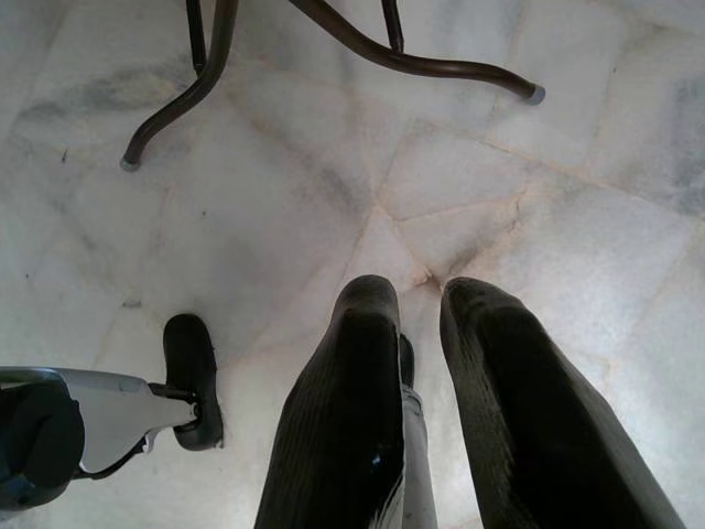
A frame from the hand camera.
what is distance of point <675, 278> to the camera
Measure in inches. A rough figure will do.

Around 24 inches

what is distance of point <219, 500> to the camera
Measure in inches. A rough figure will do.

Around 26 inches

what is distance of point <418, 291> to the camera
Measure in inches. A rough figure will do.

Around 25 inches

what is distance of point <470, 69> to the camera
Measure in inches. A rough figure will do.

Around 22 inches

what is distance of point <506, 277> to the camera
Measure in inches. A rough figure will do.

Around 25 inches

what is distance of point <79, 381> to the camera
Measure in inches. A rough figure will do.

Around 15 inches

